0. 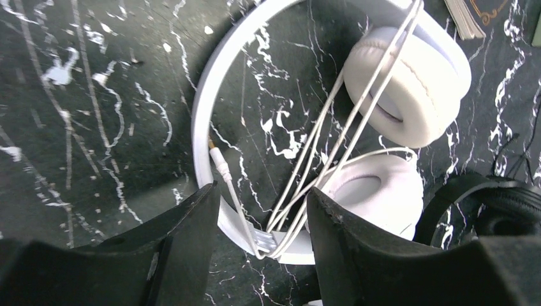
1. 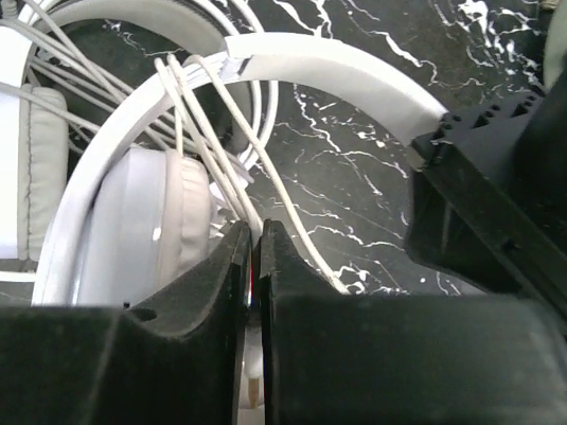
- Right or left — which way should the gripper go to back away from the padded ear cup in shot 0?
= left
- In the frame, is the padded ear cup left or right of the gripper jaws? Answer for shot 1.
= left
